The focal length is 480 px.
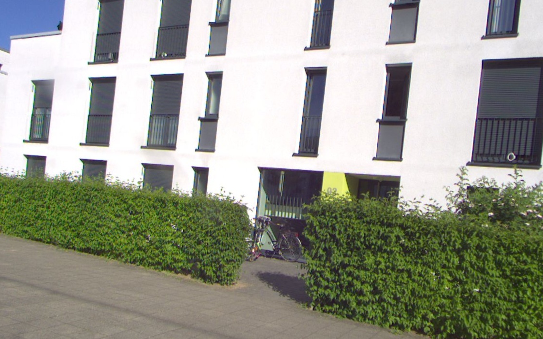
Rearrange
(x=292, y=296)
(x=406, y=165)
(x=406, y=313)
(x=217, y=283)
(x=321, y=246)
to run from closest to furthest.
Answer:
(x=406, y=313)
(x=321, y=246)
(x=292, y=296)
(x=217, y=283)
(x=406, y=165)

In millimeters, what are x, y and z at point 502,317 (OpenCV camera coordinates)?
(2798, 1720, 5646)

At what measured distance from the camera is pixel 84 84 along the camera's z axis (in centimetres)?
1764

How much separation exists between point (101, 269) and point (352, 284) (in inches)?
181

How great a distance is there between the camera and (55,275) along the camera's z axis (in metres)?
7.39

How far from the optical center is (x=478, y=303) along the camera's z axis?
5.84 metres

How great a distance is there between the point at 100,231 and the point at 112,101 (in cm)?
821

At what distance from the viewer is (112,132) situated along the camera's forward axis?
1673 cm

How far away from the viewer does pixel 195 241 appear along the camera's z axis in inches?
332

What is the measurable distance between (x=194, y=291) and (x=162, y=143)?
943cm

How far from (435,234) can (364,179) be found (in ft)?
24.6

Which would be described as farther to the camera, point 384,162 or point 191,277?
point 384,162

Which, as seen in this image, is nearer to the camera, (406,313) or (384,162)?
(406,313)

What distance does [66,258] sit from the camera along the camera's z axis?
30.6 feet

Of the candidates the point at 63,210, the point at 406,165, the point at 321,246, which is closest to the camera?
the point at 321,246

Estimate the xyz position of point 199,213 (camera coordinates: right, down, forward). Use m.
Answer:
(-1.29, 0.77, 8.50)

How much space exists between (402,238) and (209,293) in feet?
9.92

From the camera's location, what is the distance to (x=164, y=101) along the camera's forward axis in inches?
632

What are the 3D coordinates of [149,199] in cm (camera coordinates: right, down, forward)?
(-241, 58, 937)

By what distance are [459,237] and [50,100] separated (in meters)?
17.2

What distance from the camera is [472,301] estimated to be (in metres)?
5.90

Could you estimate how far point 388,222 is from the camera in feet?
21.2

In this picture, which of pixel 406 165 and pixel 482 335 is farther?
pixel 406 165
